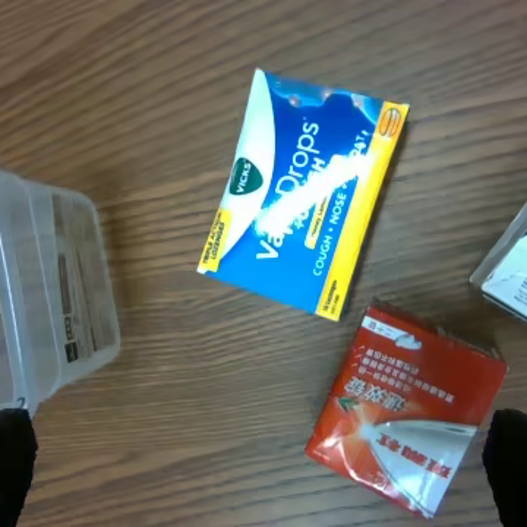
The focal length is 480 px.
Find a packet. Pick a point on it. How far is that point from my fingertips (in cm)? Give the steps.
Where the fingertips would meet: at (252, 435), depth ≈ 9.5 cm
Packet: at (419, 381), depth ≈ 23.0 cm
Ahead = object depth - fingertip depth = 23.0 - 9.5 = 13.5 cm
Right of the fingertips ≈ 8.1 cm
Down from the fingertips ≈ 2.3 cm
Straight-line distance = √(ahead² + right² + down²) = √(13.5² + 8.1² + 2.3²) = 15.9 cm
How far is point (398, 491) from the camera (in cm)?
23.2
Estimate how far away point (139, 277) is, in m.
0.304
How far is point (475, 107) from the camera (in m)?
0.247
